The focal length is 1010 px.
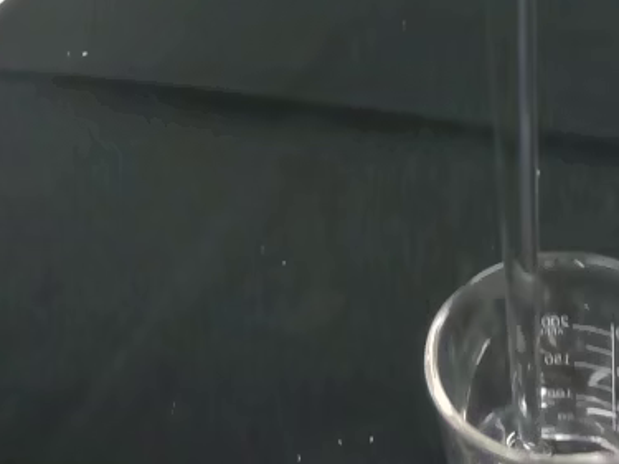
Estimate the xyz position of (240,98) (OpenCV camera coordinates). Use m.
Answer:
(-0.036, -0.069, 0.522)

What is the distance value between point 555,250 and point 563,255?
0.133 metres

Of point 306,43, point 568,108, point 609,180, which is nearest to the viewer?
point 609,180

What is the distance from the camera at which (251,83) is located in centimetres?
53.0

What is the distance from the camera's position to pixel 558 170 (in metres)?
0.435

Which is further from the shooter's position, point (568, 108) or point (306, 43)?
point (306, 43)

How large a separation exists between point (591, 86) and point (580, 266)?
22.4cm

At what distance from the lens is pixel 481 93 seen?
48.6 cm

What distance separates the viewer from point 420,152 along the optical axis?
462mm

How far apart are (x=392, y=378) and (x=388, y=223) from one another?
0.276ft

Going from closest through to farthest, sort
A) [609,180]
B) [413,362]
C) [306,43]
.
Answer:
[413,362]
[609,180]
[306,43]

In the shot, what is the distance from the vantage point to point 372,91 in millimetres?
504

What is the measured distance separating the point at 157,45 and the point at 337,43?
10.6 cm

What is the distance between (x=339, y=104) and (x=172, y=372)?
0.172m

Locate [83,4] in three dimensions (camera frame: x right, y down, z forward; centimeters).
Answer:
(-13.7, -13.9, 62.5)

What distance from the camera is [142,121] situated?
0.525 metres

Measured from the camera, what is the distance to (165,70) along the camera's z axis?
555 mm

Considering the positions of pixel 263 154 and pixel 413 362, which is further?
pixel 263 154

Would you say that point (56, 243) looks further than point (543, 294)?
Yes

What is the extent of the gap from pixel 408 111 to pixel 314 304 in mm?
127

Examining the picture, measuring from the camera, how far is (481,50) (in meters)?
0.510

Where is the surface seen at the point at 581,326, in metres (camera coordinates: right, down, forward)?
(0.077, 0.027, 0.282)

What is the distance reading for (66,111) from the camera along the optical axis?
0.545 meters
